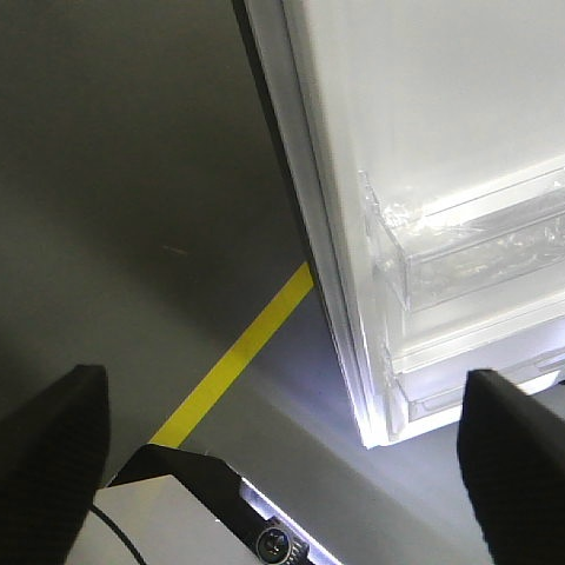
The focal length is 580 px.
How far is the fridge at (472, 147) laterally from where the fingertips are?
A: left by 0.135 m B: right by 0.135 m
B
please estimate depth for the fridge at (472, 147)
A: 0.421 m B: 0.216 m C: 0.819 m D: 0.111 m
A
